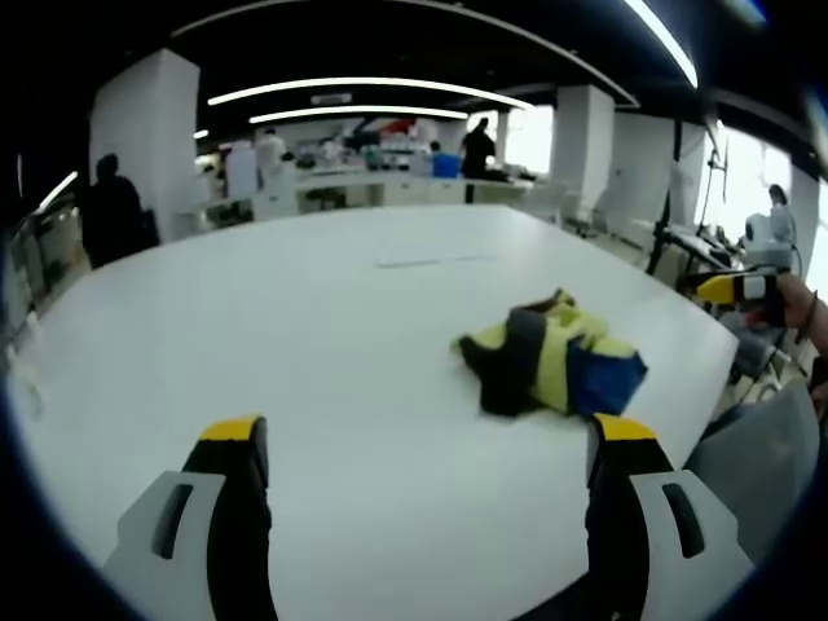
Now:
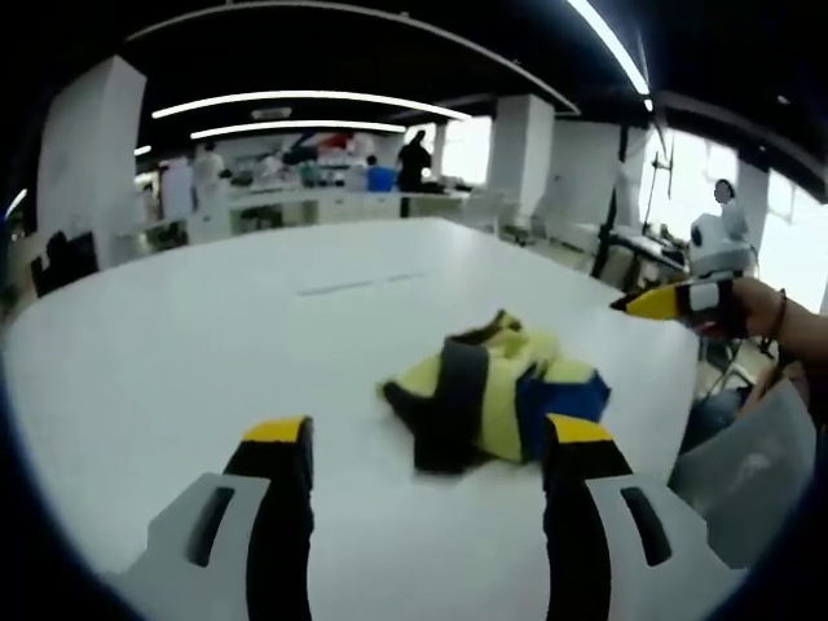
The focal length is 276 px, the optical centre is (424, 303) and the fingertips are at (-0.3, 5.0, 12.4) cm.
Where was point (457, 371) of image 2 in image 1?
[520, 334]
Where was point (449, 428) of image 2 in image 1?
[510, 380]
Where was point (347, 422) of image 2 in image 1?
[424, 370]
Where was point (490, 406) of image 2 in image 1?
[545, 364]
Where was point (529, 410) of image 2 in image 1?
[577, 373]
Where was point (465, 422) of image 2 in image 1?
[525, 373]
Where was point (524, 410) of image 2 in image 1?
[572, 372]
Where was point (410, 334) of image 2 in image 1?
[478, 305]
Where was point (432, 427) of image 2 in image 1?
[497, 378]
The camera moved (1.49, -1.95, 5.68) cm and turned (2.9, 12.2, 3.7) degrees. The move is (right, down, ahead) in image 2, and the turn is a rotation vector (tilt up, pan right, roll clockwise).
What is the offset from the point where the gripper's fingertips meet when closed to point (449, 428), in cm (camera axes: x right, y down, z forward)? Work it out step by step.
In image 1: (510, 380)
Lens distortion: too large to triangulate
Estimated depth ≈ 20.3 cm
Right of the camera ≈ 2.0 cm
Down from the camera ≈ 10.0 cm
From the fingertips = (right, down, depth) − fingertips = (2.0, 10.0, 20.3) − (-0.3, 5.0, 12.4) = (2.3, 5.0, 7.9) cm
Between the fingers? no
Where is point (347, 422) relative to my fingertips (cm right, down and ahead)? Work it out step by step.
In image 1: (424, 370)
Lens distortion: too large to triangulate
Estimated depth ≈ 24.0 cm
Right of the camera ≈ -7.4 cm
Down from the camera ≈ 11.4 cm
From the fingertips = (right, down, depth) − fingertips = (-7.4, 11.4, 24.0) − (-0.3, 5.0, 12.4) = (-7.1, 6.4, 11.6) cm
Between the fingers? no
